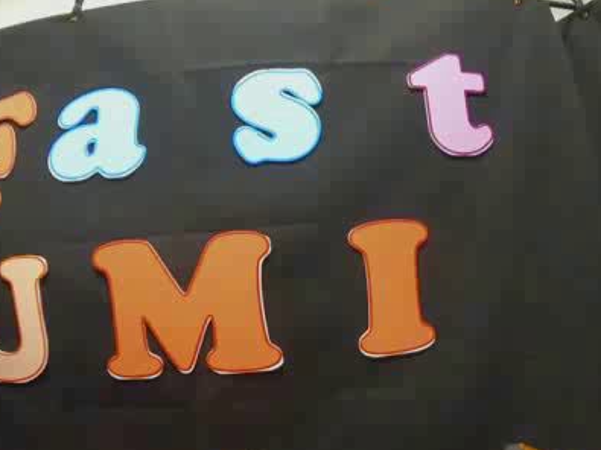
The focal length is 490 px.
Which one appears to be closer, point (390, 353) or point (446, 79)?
point (390, 353)

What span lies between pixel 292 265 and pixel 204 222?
213 millimetres

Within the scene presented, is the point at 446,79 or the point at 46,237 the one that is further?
the point at 446,79

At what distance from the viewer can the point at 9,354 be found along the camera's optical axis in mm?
930

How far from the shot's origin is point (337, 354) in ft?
3.250

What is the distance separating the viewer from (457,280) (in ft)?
3.415

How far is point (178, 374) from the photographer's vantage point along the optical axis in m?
0.955

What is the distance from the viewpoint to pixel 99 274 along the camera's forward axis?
38.58 inches

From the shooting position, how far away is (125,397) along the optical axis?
939mm

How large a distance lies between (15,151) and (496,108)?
120.2cm

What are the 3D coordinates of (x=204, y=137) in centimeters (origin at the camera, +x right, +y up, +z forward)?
(-21.7, 22.2, 106.3)

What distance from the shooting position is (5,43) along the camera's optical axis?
3.534ft

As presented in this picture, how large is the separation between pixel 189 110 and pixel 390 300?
66.2cm

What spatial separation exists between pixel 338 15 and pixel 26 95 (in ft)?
2.727

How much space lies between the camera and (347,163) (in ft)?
3.534

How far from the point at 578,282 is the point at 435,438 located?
0.556 metres

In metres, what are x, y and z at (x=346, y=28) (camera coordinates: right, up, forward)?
(0.099, 0.582, 1.162)

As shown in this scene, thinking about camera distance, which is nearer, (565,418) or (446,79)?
(565,418)

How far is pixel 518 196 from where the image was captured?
1098mm

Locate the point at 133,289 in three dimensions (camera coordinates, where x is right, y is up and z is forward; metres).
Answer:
(-0.354, -0.148, 0.977)

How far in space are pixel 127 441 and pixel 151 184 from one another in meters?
0.643
